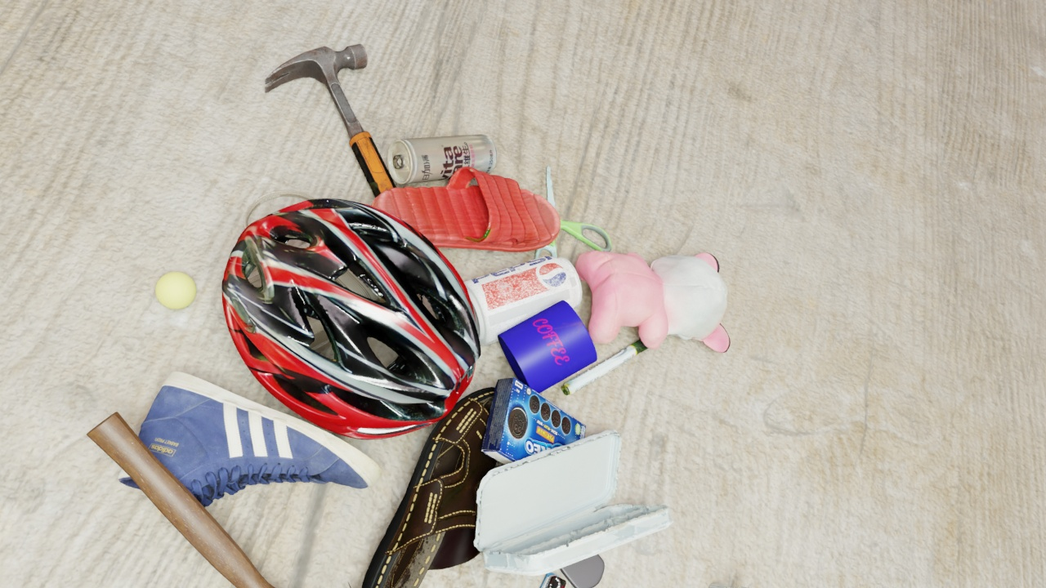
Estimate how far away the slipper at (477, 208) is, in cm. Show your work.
Opposite edges: (371, 205), (560, 218)
True size parallel to the image plane ≈ 22.7 cm
Apparent size = √((560 - 371)² + (218 - 205)²) = 189 px
Focal length ≈ 750 px
Depth = focal length × true size / apparent size = 750 × 22.7 / 189 = 90.1 cm
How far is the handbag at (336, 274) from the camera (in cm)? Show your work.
Opposite edges: (222, 281), (433, 281)
True size parallel to the image plane ≈ 24.1 cm
Apparent size = 433 - 222 = 211 px
Depth = focal length × true size / apparent size = 750 × 24.1 / 211 = 85.7 cm
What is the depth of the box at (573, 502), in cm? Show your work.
Opposite edges: (491, 571), (662, 506)
True size parallel to the image plane ≈ 18.9 cm
Apparent size = √((662 - 491)² + (571 - 506)²) = 183 px
Depth = focal length × true size / apparent size = 750 × 18.9 / 183 = 77.5 cm
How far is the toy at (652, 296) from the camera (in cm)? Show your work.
Opposite edges: (591, 301), (726, 303)
True size parallel to the image plane ≈ 16.8 cm
Apparent size = √((726 - 591)² + (303 - 301)²) = 135 px
Depth = focal length × true size / apparent size = 750 × 16.8 / 135 = 93.3 cm
